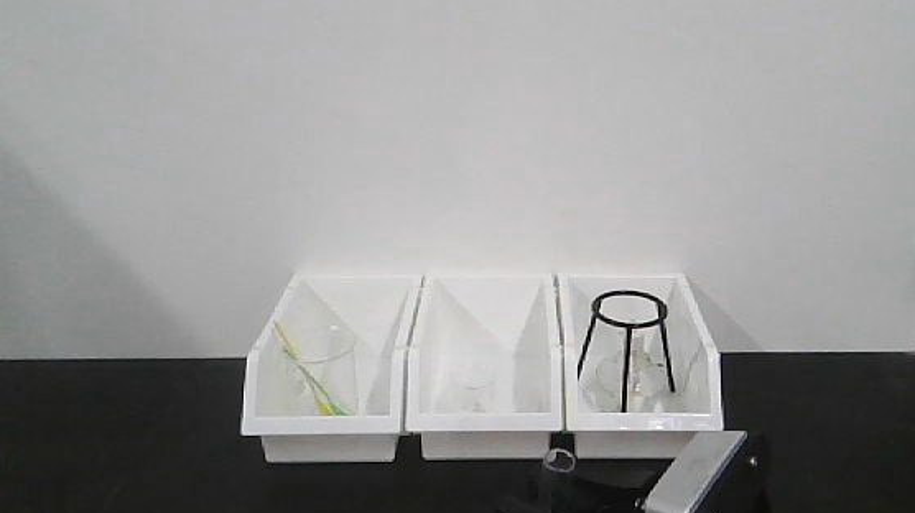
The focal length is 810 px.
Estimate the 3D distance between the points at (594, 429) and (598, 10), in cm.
43.7
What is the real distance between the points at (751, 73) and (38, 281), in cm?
86.5
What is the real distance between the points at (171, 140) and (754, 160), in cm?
65.9
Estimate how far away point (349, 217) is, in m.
0.941
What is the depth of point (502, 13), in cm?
85.6
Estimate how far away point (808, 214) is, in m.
0.957
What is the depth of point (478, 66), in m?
0.879
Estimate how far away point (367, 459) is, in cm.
82.4
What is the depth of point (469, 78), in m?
0.883
